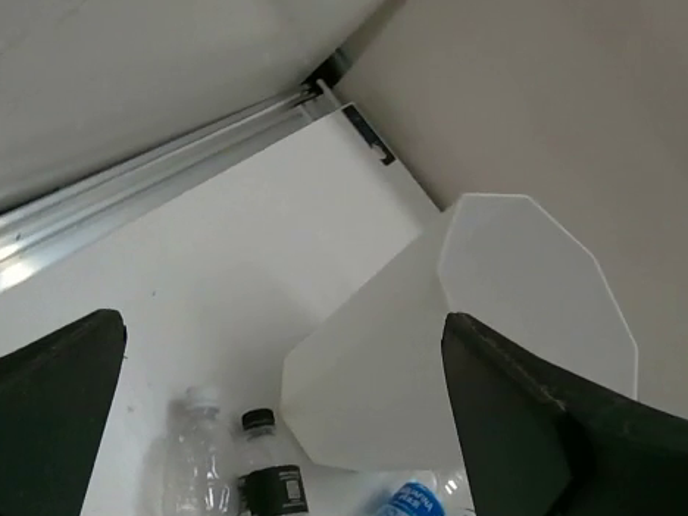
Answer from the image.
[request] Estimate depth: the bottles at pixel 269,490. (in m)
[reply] 0.50
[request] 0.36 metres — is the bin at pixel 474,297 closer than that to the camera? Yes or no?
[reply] no
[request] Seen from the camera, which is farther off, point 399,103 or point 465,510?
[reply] point 399,103
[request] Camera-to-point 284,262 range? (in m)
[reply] 0.69
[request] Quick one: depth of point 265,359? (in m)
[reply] 0.62
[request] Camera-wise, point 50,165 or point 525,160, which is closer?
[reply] point 50,165
